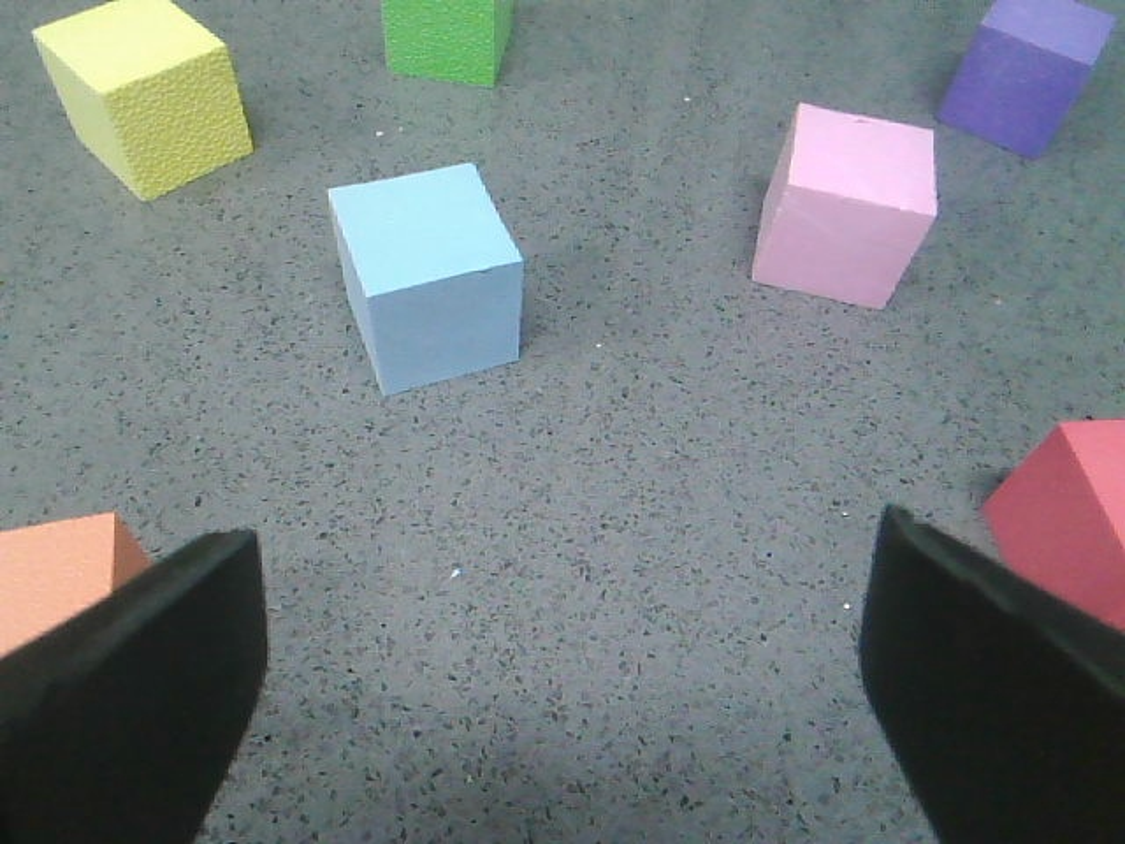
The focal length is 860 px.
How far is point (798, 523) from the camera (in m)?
0.33
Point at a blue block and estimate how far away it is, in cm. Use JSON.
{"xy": [431, 259], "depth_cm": 31.8}
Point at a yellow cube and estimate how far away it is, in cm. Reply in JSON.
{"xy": [143, 78], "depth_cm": 37.1}
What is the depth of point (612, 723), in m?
0.28
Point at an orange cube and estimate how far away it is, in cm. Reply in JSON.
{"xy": [60, 567], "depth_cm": 23.6}
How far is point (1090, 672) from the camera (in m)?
0.07
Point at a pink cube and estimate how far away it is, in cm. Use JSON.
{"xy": [849, 210], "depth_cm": 36.5}
